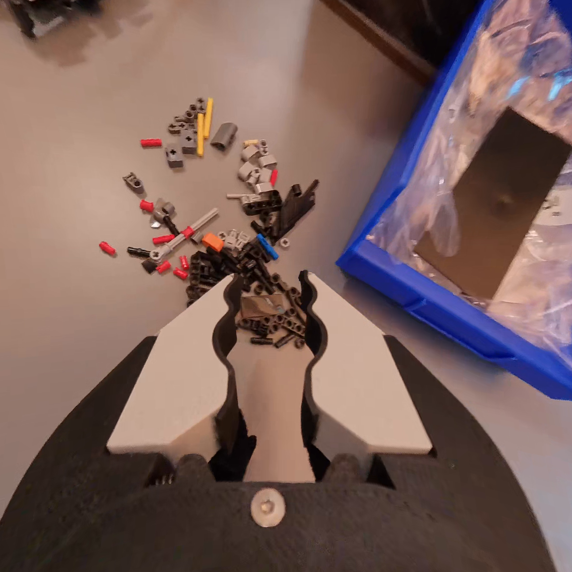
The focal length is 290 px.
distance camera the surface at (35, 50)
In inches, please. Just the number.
9.2

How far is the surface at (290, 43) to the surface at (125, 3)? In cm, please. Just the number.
15.1

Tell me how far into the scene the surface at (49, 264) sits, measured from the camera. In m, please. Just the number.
0.190

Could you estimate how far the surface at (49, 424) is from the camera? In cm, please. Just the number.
16.3

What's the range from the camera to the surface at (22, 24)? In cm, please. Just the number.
22.4

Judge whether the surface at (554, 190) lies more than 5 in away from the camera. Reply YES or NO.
YES

